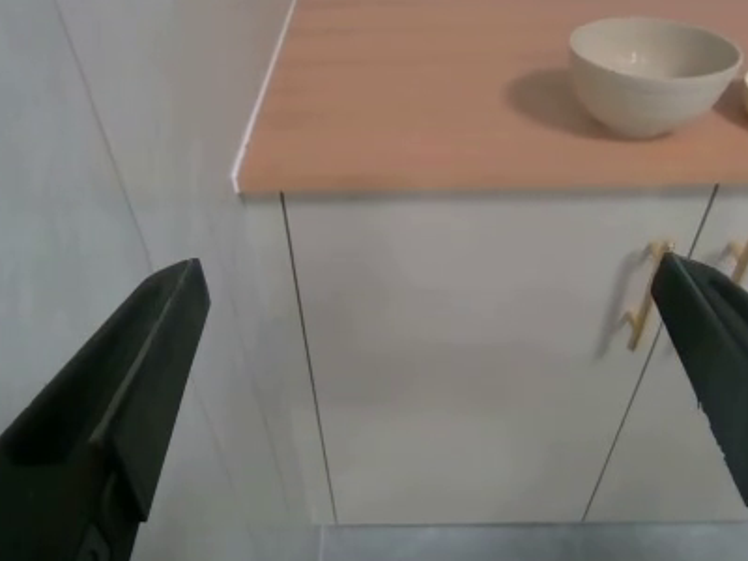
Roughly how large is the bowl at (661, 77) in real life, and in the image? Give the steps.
Real size ≈ 12.2 cm
Edge pixels: (573, 77), (733, 77)
Apparent size = 733 - 573 = 160 px
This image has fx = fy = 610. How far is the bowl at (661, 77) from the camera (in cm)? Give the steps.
Distance from the camera = focal length × real size / apparent size = 610 × 12.2 / 160 = 46.5 cm
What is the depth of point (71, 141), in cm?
23.4
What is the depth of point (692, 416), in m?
0.74
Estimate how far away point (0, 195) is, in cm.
19.6
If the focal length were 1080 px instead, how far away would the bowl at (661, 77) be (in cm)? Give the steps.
Distance from the camera = focal length × real size / apparent size = 1080 × 12.2 / 160 = 82.3 cm
